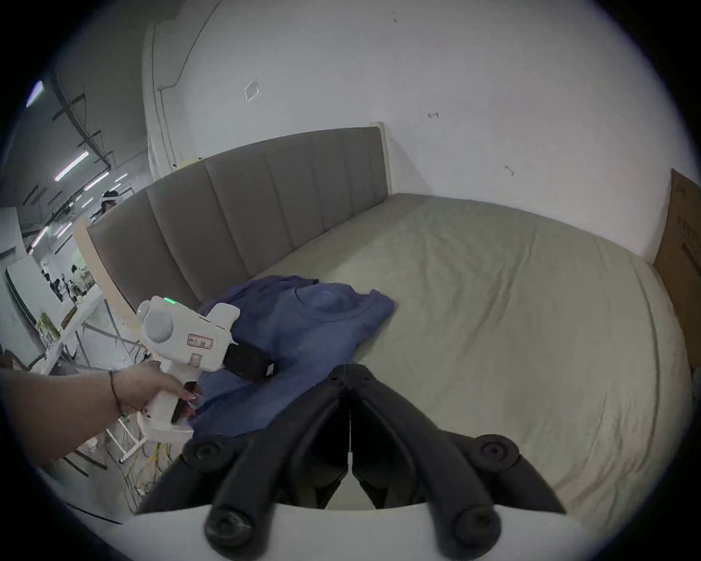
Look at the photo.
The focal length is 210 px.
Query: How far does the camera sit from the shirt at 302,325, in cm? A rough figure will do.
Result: 36 centimeters, roughly.
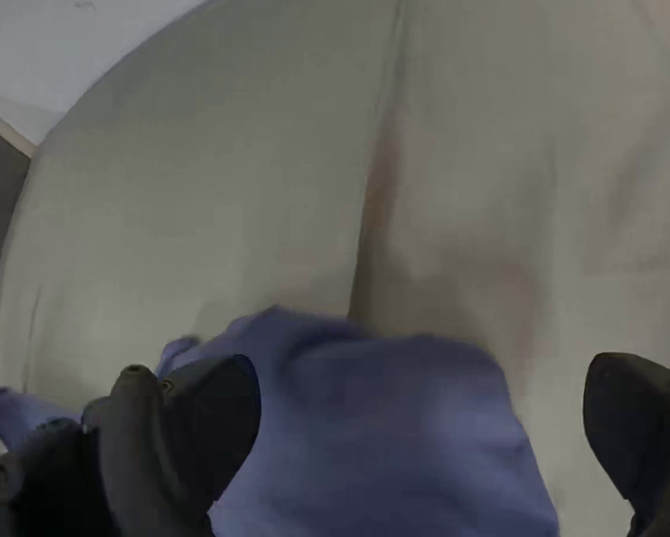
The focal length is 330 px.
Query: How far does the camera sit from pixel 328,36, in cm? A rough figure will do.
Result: 24 centimeters, roughly.
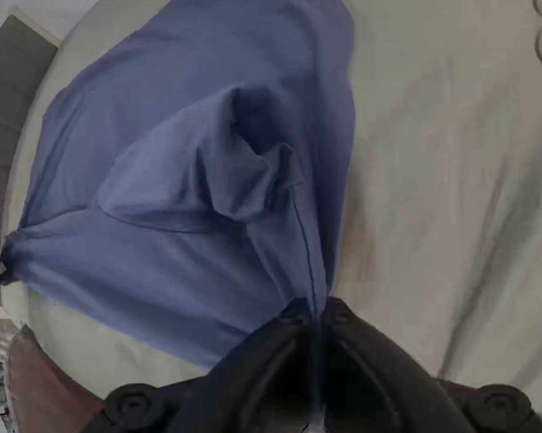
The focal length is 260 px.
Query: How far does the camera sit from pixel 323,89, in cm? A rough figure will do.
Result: 16 centimeters, roughly.
